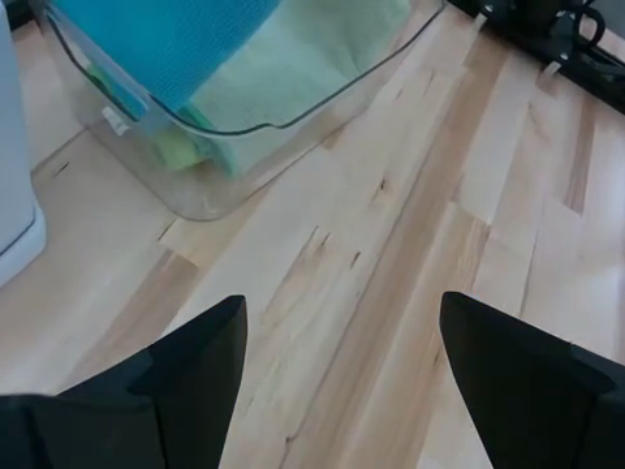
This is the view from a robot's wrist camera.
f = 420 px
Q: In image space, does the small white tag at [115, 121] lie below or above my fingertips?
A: above
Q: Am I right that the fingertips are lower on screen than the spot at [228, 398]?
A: no
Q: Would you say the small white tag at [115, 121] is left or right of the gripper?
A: left
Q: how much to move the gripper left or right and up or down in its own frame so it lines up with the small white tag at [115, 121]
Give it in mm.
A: left: 149 mm, up: 31 mm
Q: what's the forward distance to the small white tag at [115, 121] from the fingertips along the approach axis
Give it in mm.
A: roughly 221 mm
